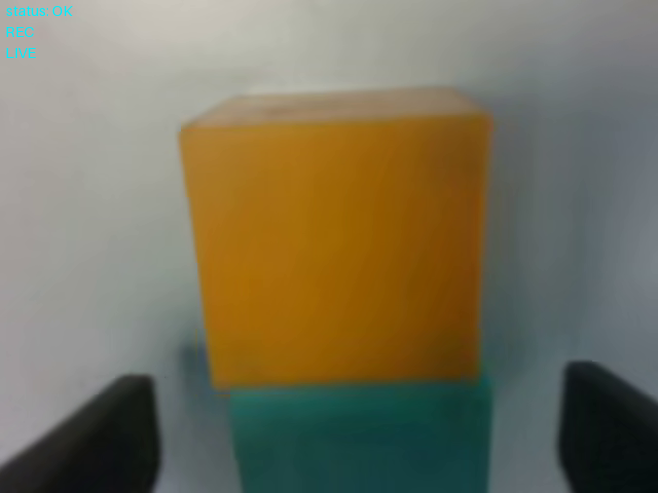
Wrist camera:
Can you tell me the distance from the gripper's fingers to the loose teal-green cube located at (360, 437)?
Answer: Around 0.020 m, I'd say.
